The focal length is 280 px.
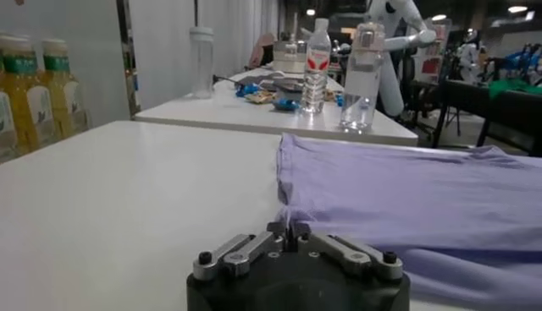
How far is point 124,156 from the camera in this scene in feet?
1.20

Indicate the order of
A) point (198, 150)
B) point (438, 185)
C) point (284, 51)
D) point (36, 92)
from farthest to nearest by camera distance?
point (284, 51) > point (36, 92) > point (198, 150) > point (438, 185)

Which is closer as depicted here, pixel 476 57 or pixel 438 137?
pixel 438 137

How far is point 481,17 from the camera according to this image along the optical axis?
562.6 centimetres

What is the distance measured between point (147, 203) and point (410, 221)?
25.8cm

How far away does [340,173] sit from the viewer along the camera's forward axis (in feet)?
1.18

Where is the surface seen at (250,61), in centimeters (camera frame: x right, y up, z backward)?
(-36.0, 168.1, -474.7)

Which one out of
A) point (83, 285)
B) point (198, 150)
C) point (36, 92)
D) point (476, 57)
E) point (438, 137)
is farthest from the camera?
point (476, 57)

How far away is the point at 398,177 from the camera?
1.192ft

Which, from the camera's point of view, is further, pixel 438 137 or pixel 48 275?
pixel 438 137

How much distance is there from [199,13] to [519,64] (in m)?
5.78

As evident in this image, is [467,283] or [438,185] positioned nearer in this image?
[467,283]

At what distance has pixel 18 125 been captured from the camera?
47.6 cm

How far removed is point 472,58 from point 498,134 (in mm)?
3168

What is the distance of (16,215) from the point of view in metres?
0.23

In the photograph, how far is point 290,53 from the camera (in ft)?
6.66

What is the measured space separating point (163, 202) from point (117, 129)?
10.60 inches

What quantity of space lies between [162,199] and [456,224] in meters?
0.29

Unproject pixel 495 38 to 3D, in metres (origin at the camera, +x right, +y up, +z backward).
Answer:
(4.586, 2.484, -5.654)

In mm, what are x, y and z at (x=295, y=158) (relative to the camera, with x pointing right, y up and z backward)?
(33, 2, -392)

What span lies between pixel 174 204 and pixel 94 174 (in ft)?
0.39

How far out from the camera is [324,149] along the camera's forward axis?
44.4 centimetres

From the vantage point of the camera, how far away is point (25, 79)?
0.49m
